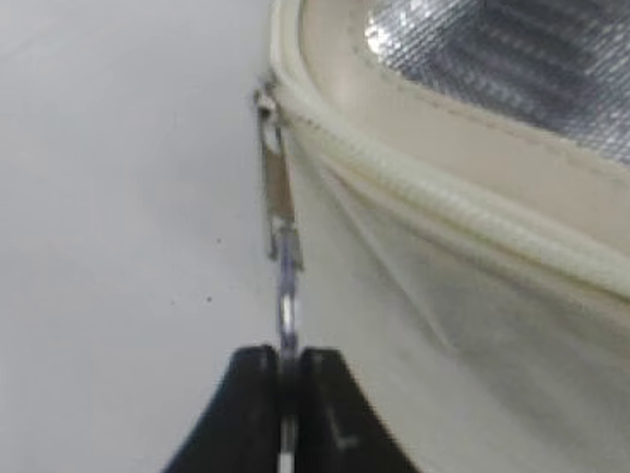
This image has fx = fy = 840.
[request] How far apart are the zipper at <473, 201> and the surface at <106, 252> in real space, point to point in m? A rough figure will do. Leave out the unit.
[reply] 0.20
[request] How far away does the zipper at <473, 201> sit from the point where this was shot in m? A rough figure will do. Leave out the unit.
[reply] 0.12
[request] What's the distance to the surface at <106, 252> from the camera position in m? A rough figure will do. Leave out the unit.
[reply] 0.29
